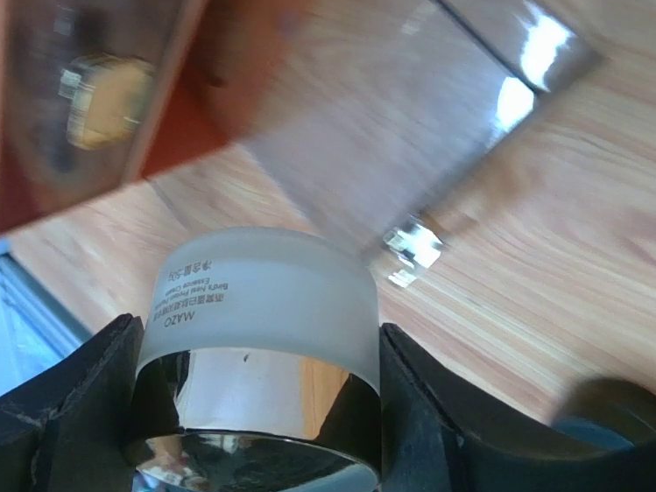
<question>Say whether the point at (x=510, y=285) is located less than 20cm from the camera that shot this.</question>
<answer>No</answer>
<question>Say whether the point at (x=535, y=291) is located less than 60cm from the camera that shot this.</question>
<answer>Yes</answer>
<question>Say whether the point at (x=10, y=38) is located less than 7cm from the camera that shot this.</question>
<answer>No</answer>
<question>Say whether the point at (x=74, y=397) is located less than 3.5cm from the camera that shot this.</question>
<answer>No</answer>
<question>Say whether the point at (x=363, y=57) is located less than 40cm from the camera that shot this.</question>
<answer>Yes</answer>
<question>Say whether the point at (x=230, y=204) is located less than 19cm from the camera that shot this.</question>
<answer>No</answer>
